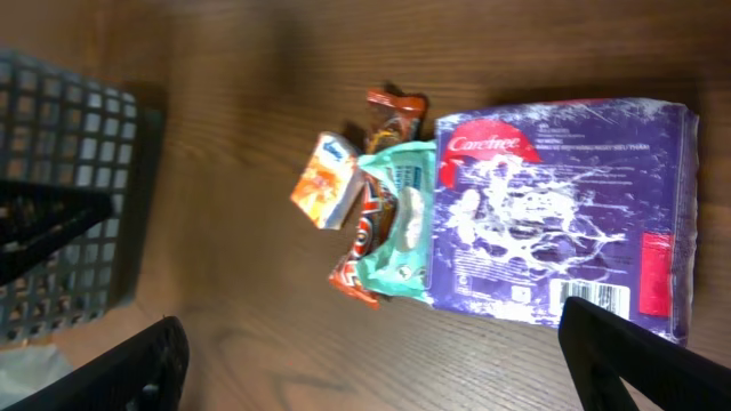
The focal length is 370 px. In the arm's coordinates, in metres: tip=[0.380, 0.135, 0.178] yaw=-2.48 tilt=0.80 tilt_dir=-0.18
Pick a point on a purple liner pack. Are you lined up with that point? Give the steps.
Purple liner pack: pixel (564, 192)
Going straight down, the gripper lands at: (500, 295)
Gap right in the image ≈ 0.036 m
Gap up in the image ≈ 0.053 m
Image right, in the arm's axes = (cos(yaw), sin(yaw)) = (cos(-2.48), sin(-2.48)) = (-0.789, -0.614)
Image up, in the arm's axes = (-sin(yaw), cos(yaw)) = (0.614, -0.789)
Move = gap right * image right + gap up * image up = 0.036 * (-0.789, -0.614) + 0.053 * (0.614, -0.789) = (0.004, -0.064) m
Target = tip + move = (0.380, 0.135) + (0.004, -0.064) = (0.384, 0.071) m
Distance to move = sqrt(0.004^2 + (-0.064)^2) = 0.064 m
Lined up (within 0.02 m)? 0.064 >= 0.02, so no
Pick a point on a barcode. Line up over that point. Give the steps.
Barcode: pixel (608, 296)
Going straight down, the gripper lands at: (500, 295)
Gap right in the image ≈ 0.050 m
Gap up in the image ≈ 0.003 m
Image right, in the arm's axes = (cos(yaw), sin(yaw)) = (cos(-2.48), sin(-2.48)) = (-0.789, -0.614)
Image up, in the arm's axes = (-sin(yaw), cos(yaw)) = (0.614, -0.789)
Move = gap right * image right + gap up * image up = 0.050 * (-0.789, -0.614) + 0.003 * (0.614, -0.789) = (-0.038, -0.033) m
Target = tip + move = (0.380, 0.135) + (-0.038, -0.033) = (0.342, 0.102) m
Distance to move = sqrt((-0.038)^2 + (-0.033)^2) = 0.050 m
Lined up to begin with (within 0.02 m)? 0.050 >= 0.02, so no
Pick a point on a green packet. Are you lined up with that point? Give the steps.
Green packet: pixel (392, 268)
Going straight down, the gripper lands at: (500, 295)
Gap right in the image ≈ -0.076 m
Gap up in the image ≈ 0.013 m
Image right, in the arm's axes = (cos(yaw), sin(yaw)) = (cos(-2.48), sin(-2.48)) = (-0.789, -0.614)
Image up, in the arm's axes = (-sin(yaw), cos(yaw)) = (0.614, -0.789)
Move = gap right * image right + gap up * image up = -0.076 * (-0.789, -0.614) + 0.013 * (0.614, -0.789) = (0.068, 0.036) m
Target = tip + move = (0.380, 0.135) + (0.068, 0.036) = (0.448, 0.171) m
Distance to move = sqrt(0.068^2 + 0.036^2) = 0.077 m
Lined up (within 0.02 m)? 0.077 >= 0.02, so no
